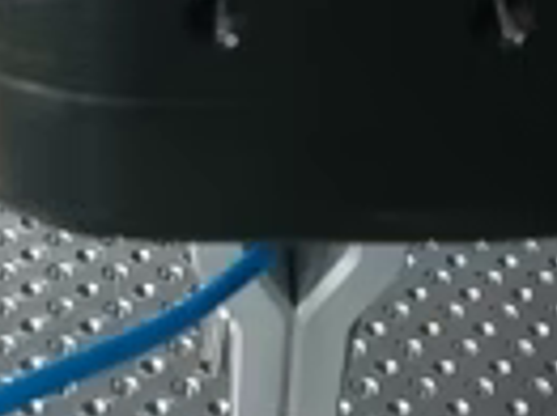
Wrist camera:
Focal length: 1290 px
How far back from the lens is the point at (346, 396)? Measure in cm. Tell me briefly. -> Estimated at 42.1 centimetres.
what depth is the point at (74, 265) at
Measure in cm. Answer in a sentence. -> Its depth is about 46.0 centimetres.
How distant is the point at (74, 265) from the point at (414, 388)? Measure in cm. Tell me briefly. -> About 12.8 centimetres, straight-line.
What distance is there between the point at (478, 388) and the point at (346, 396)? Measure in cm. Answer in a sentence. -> I'd say 4.9 centimetres.
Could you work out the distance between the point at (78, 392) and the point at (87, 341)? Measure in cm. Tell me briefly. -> About 2.4 centimetres, straight-line.
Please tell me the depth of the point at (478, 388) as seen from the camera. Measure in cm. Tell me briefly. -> Roughly 43.9 centimetres.
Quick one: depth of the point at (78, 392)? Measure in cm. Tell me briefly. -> Somewhere near 40.6 centimetres.
